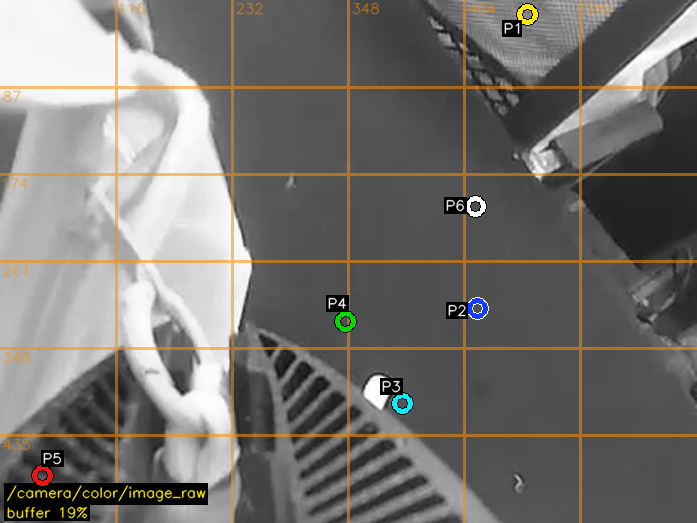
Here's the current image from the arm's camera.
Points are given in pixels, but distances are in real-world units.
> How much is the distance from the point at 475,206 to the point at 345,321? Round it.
Roughly 0.13 metres
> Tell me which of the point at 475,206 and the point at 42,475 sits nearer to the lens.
The point at 42,475
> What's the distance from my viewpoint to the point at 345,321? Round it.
Roughly 0.39 metres
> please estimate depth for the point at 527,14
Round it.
Roughly 0.68 metres
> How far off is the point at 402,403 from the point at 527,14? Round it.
Roughly 0.43 metres
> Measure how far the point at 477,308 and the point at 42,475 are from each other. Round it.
Roughly 0.37 metres
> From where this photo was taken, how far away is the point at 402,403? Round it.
Roughly 0.39 metres
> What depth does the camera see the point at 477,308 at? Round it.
Roughly 0.44 metres
